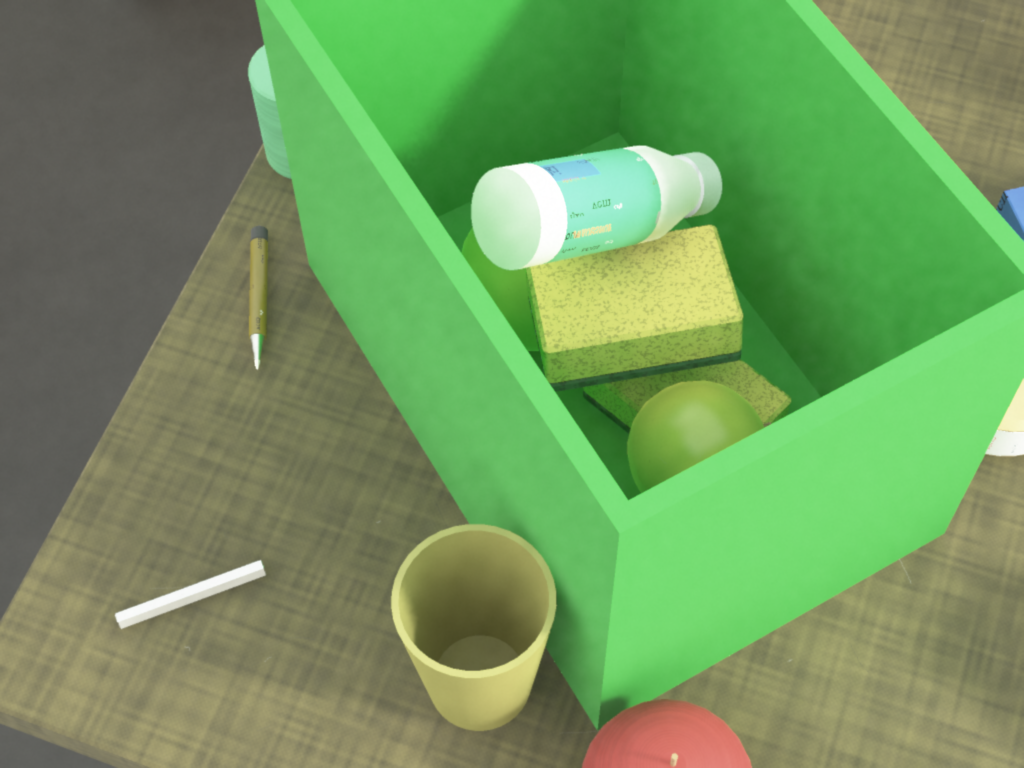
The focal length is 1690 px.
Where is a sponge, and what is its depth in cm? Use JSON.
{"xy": [636, 310], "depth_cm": 77.1}
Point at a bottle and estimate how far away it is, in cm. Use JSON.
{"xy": [588, 203], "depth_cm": 73.2}
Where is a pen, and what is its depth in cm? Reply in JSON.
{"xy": [258, 291], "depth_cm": 89.6}
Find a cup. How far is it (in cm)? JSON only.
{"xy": [475, 621], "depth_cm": 79.3}
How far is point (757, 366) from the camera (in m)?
0.88
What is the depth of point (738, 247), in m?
0.88
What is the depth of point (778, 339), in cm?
88.4
